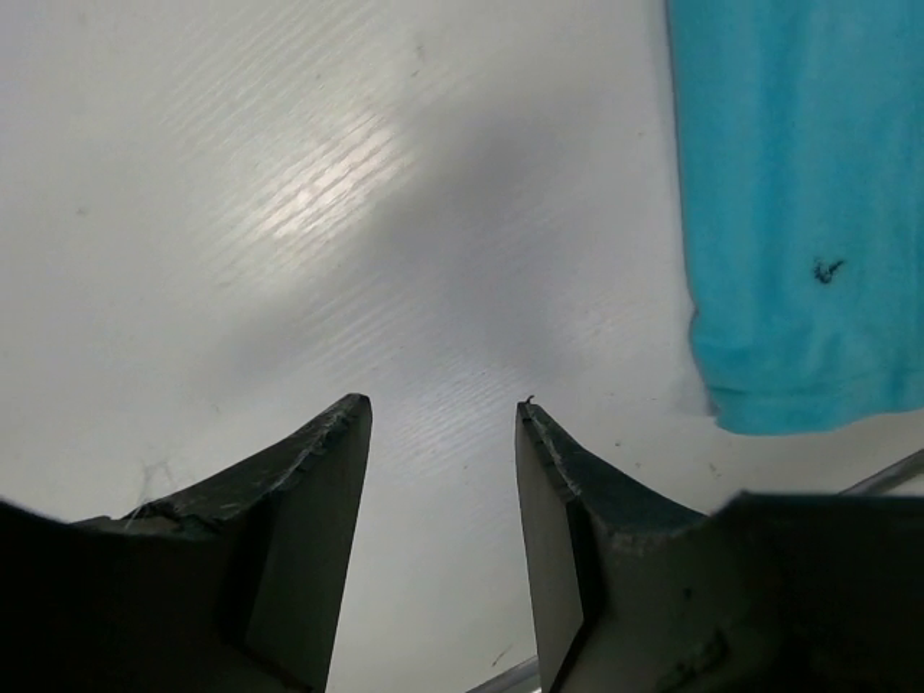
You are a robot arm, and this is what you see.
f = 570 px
Operator: The gripper tips — how far from the cloth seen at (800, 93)? Give it in cm.
Robot: 18
